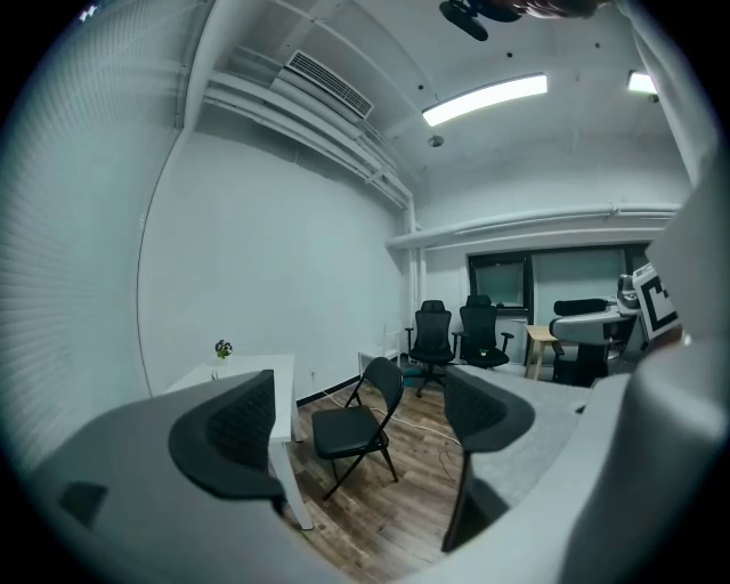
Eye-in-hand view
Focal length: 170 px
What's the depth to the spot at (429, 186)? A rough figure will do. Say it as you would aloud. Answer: two hundred fifty-eight centimetres
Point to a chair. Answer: (358, 429)
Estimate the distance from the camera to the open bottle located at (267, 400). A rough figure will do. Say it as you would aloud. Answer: not in the image
